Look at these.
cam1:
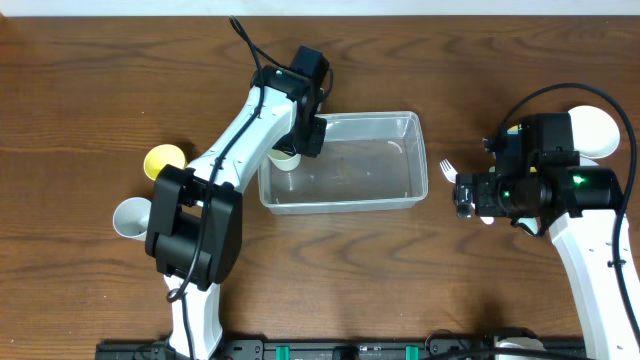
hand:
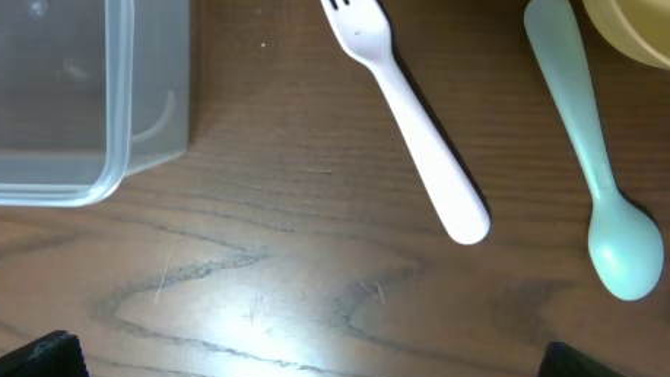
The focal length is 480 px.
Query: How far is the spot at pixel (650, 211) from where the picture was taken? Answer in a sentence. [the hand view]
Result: The depth is 9.8 in.
